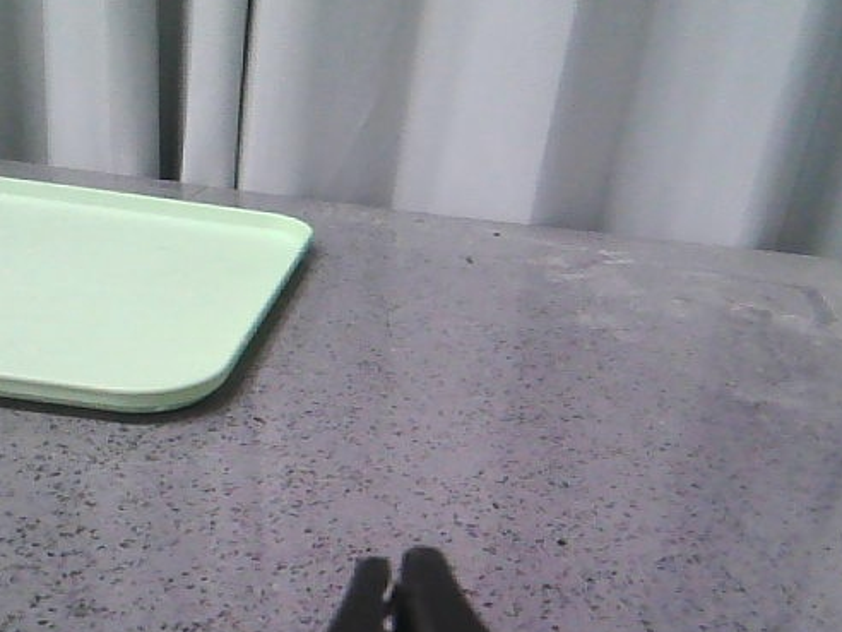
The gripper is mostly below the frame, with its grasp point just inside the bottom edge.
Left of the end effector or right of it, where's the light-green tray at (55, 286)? left
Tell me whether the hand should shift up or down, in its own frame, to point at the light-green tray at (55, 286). down
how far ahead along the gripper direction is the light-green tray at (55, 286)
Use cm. 31.5cm
